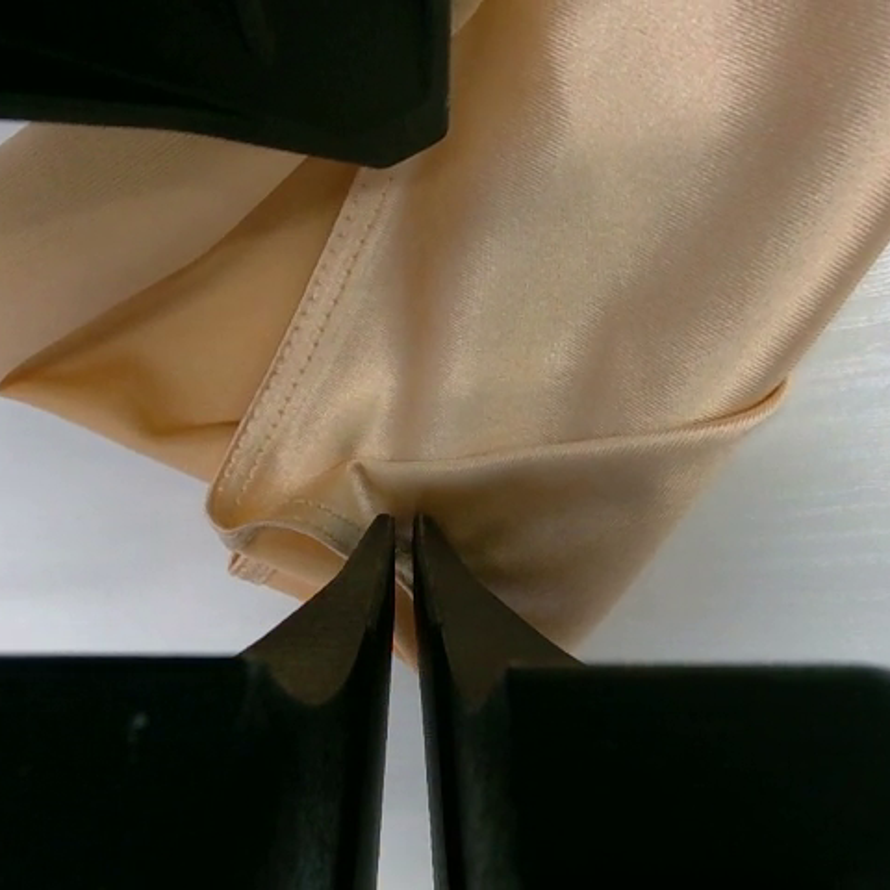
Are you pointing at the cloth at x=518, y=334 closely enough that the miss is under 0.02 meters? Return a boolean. False
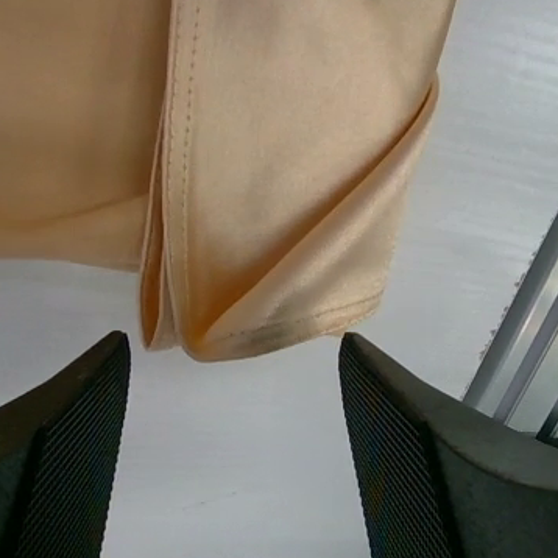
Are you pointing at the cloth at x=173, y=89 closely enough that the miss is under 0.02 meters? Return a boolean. False
